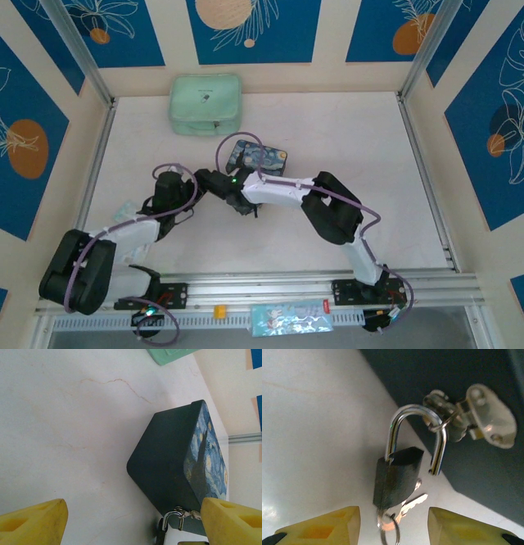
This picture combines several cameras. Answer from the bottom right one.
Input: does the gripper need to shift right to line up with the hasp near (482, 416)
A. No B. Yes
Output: B
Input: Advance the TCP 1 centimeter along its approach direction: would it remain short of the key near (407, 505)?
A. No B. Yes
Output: B
